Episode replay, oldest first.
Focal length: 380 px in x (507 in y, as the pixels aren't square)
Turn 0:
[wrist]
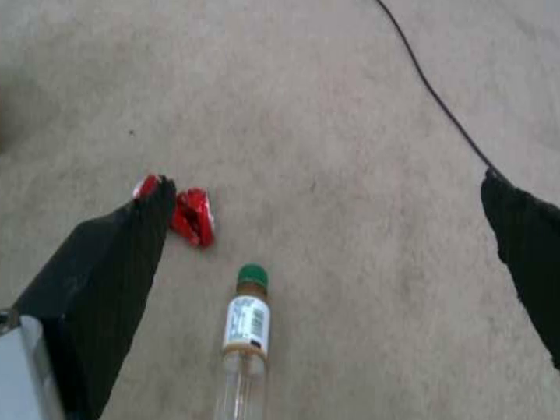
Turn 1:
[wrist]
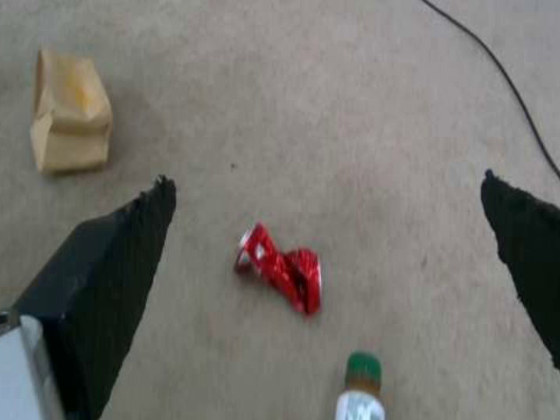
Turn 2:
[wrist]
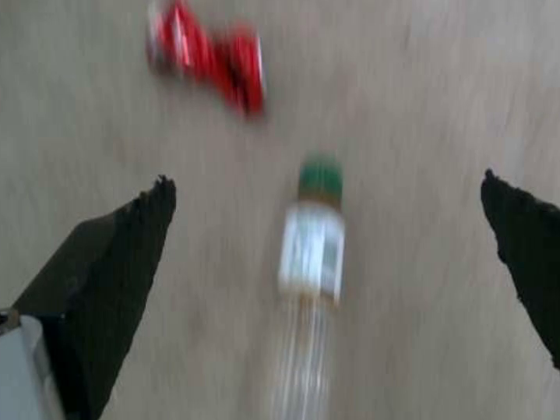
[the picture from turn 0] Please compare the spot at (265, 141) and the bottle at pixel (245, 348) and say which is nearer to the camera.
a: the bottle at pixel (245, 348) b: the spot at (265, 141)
a: the bottle at pixel (245, 348)
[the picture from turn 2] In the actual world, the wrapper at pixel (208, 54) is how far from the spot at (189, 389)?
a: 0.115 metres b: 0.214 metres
b: 0.214 metres
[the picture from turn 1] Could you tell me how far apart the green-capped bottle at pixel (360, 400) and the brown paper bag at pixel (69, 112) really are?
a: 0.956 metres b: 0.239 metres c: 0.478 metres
c: 0.478 metres
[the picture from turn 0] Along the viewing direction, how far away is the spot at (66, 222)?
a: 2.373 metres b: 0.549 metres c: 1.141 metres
b: 0.549 metres
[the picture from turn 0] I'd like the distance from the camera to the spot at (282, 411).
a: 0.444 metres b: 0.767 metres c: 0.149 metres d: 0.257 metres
a: 0.444 metres
